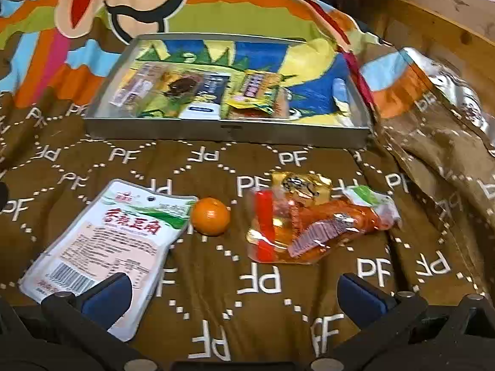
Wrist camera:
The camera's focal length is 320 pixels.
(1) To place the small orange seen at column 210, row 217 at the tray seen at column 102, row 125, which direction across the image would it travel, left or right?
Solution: Left
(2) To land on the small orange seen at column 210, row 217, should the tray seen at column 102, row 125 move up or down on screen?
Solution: Down
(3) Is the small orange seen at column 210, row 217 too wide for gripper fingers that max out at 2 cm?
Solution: Yes
